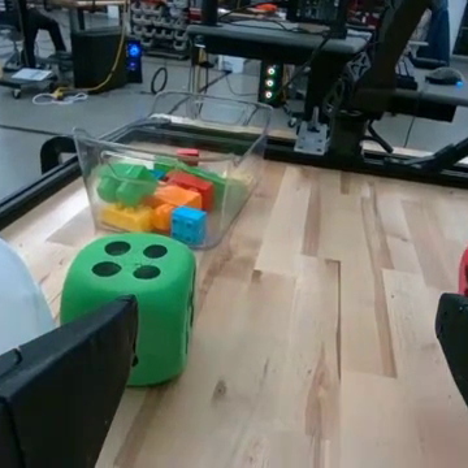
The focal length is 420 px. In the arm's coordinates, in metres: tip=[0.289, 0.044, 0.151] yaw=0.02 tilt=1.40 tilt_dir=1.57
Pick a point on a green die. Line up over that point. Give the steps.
Green die: at (164, 313)
Going straight down, the gripper lands: below the image
Error right in the image ≈ -0.057 m
Error up in the image ≈ 0.115 m
Image right, in the arm's axes = (cos(yaw), sin(yaw)) = (cos(0.02), sin(0.02)) = (1.000, 0.020)
Image up, in the arm's axes = (-sin(yaw), cos(yaw)) = (-0.020, 1.000)
Move = error right · image right + error up · image up = -0.057 · (1.000, 0.020) + 0.115 · (-0.020, 1.000) = (-0.059, 0.114) m
New position = tip + move = (0.289, 0.044) + (-0.059, 0.114) = (0.230, 0.158) m
Length of the move = √((-0.059)² + 0.114²) = 0.128 m
Already lined up (within 0.02 m)? 0.128 ≥ 0.02, so no
